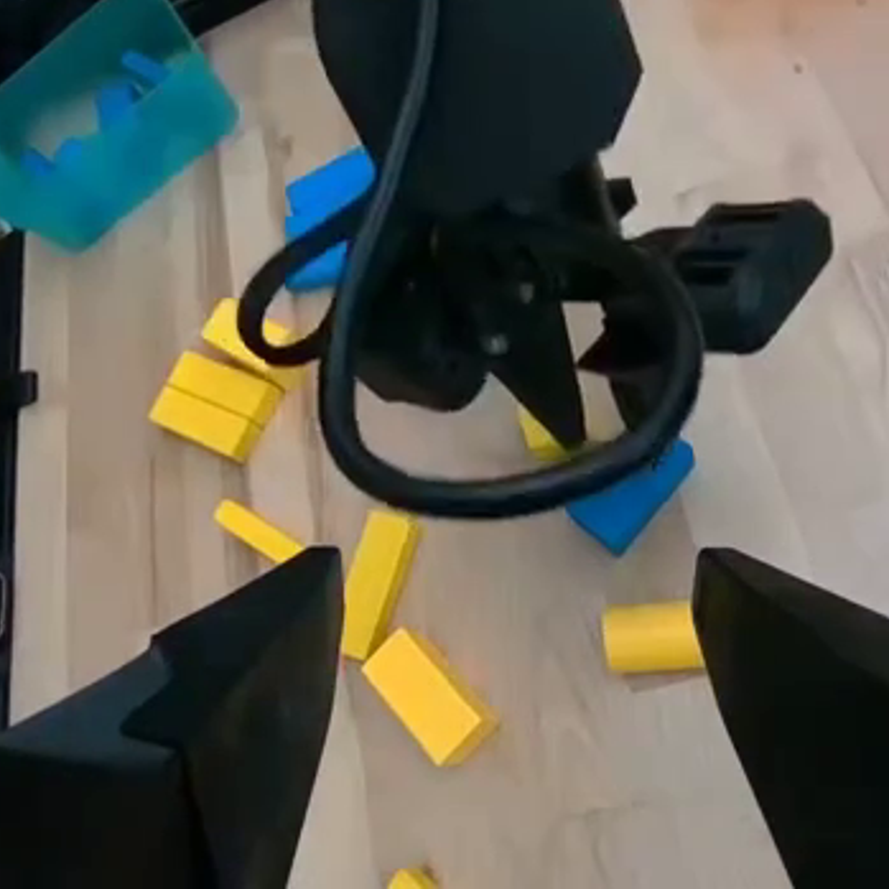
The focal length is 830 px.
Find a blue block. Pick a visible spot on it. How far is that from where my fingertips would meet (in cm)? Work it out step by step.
Where the fingertips would meet: at (531, 574), depth ≈ 10.9 cm
Blue block: at (615, 531), depth ≈ 37.8 cm
Forward = object depth − fingertip depth = 37.8 − 10.9 = 26.9 cm
Right of the fingertips ≈ 6.5 cm
Down from the fingertips ≈ 2.6 cm
Distance = √(forward² + right² + down²) = √(26.9² + 6.5² + 2.6²) = 27.8 cm
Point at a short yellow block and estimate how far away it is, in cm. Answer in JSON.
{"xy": [197, 419], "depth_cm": 50.5}
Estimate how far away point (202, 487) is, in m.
0.502
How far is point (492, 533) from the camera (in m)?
0.427
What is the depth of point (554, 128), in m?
0.175
